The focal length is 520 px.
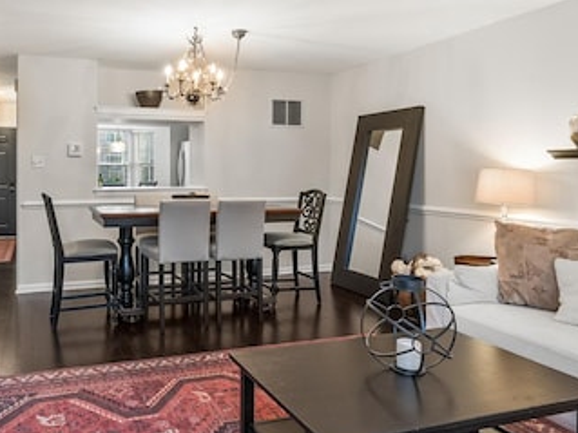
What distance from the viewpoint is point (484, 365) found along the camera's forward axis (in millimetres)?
2338

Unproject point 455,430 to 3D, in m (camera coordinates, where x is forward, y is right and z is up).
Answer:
(1.82, 0.49, -0.65)

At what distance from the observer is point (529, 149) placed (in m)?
4.15

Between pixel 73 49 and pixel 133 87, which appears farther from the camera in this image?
pixel 133 87

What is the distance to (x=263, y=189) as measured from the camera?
240 inches

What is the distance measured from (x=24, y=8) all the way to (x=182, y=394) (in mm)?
2719

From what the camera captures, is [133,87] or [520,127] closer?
[520,127]

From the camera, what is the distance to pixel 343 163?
6.19 metres

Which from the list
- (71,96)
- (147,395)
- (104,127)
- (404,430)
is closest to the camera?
(404,430)

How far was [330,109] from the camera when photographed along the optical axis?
6.34 metres

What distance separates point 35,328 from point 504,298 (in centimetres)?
318

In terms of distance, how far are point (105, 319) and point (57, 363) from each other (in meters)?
0.96

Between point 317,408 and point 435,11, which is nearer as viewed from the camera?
point 317,408

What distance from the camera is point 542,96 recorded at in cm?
403

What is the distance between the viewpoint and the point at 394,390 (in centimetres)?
203

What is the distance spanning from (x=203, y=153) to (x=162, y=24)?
207 centimetres

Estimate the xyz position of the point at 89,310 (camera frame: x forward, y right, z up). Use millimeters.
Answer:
(4335, -1717, -806)

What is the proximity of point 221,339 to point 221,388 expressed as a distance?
2.88 ft

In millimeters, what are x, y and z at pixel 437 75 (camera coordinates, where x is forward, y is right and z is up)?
(4907, 1280, 1280)

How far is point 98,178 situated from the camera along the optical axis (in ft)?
17.4

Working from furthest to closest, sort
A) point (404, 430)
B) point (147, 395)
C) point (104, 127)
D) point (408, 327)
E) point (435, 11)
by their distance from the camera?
point (104, 127), point (435, 11), point (147, 395), point (408, 327), point (404, 430)

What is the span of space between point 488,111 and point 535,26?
0.70 metres

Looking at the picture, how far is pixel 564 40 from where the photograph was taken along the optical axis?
3.85 meters
